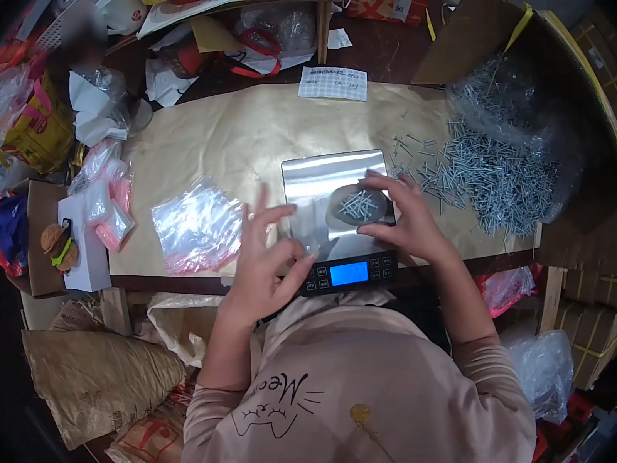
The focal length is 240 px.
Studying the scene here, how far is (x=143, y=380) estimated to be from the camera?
0.43 metres

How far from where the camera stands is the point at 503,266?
391mm

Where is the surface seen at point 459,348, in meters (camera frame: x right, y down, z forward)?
(0.235, 0.185, 0.283)

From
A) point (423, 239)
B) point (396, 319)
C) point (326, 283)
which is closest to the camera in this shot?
point (423, 239)

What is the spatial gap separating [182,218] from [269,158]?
0.617 feet

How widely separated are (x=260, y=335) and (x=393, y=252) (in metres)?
0.30

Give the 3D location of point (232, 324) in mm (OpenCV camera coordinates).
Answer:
(-89, 108, 253)

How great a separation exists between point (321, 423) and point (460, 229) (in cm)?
39.9

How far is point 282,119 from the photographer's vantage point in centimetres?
38.8

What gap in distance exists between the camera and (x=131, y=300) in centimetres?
56.4

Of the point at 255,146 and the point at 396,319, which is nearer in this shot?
the point at 396,319

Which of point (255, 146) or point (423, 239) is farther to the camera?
point (255, 146)

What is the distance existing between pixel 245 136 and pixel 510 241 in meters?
0.59

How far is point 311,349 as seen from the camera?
0.820 feet

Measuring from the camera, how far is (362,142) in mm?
386

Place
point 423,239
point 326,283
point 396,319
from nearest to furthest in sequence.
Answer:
1. point 423,239
2. point 396,319
3. point 326,283

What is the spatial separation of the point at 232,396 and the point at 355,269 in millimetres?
277

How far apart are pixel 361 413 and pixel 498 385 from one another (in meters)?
0.17

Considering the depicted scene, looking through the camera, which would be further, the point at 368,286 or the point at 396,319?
the point at 368,286

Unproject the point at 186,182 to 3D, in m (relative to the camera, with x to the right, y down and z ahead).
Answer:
(-0.224, -0.090, 0.388)

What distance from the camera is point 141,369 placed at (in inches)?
17.92

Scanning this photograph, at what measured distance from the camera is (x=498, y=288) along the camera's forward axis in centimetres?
55.6

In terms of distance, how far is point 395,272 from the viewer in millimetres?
376
